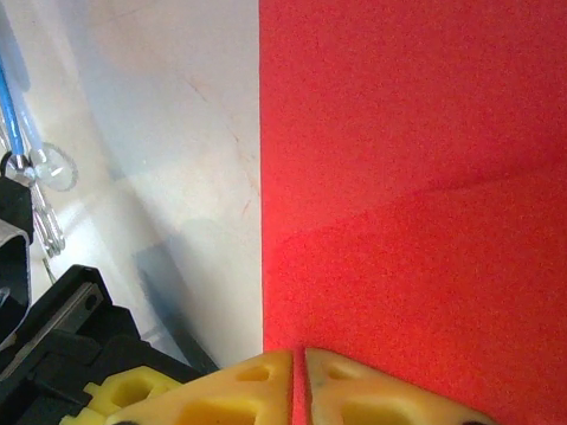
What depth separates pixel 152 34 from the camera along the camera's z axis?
11.0cm

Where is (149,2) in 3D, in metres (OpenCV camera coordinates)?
(-0.030, -0.048, 0.105)

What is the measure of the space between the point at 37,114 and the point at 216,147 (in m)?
0.238

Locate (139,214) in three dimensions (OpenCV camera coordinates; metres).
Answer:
(-0.054, 0.001, 0.177)

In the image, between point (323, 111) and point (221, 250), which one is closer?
point (323, 111)

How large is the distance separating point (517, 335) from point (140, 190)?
13.4 centimetres

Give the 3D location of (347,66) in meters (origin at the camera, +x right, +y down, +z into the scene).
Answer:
(0.009, -0.020, 0.065)

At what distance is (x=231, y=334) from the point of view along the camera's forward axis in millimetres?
140

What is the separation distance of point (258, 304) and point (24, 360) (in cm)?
8.5

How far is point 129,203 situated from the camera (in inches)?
7.16

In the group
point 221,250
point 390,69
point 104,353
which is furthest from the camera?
point 104,353

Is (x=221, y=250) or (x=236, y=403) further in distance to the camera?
(x=221, y=250)

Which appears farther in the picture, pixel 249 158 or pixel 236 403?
pixel 249 158

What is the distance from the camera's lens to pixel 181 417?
6.7 centimetres

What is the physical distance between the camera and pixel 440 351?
2.68 inches

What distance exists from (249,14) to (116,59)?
0.246ft

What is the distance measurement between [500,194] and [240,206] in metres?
0.061

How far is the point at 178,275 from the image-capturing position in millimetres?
164

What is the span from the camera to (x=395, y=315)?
7.2cm

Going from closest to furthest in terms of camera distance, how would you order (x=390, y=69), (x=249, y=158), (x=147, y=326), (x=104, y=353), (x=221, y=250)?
(x=390, y=69)
(x=249, y=158)
(x=221, y=250)
(x=104, y=353)
(x=147, y=326)

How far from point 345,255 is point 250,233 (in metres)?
0.033

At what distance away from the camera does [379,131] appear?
0.065 m

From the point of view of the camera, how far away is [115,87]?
0.480ft
